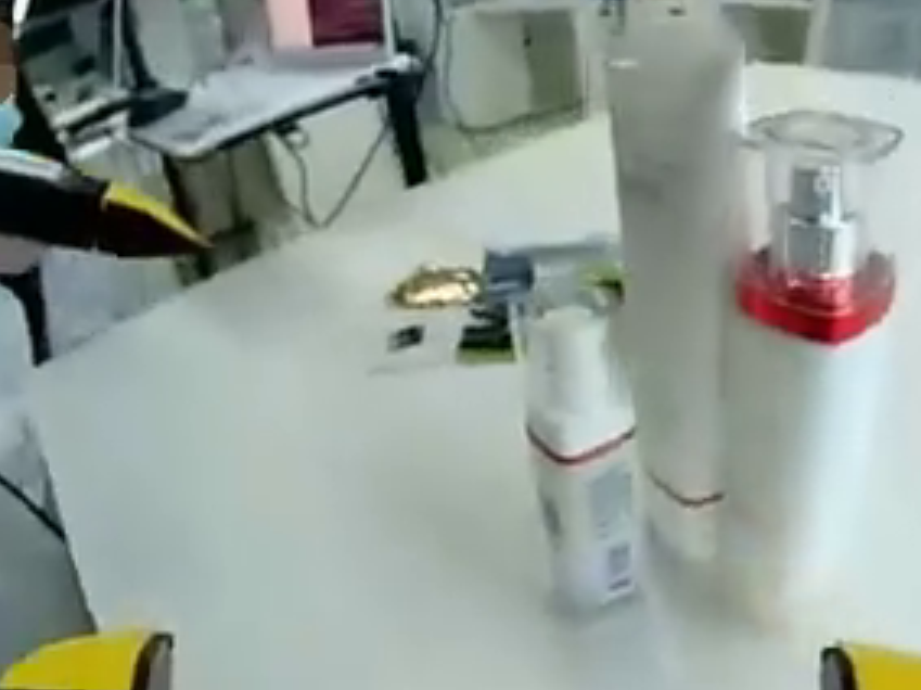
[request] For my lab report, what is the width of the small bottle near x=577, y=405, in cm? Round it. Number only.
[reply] 3
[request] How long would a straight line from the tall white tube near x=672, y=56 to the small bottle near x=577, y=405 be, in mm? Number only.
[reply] 99
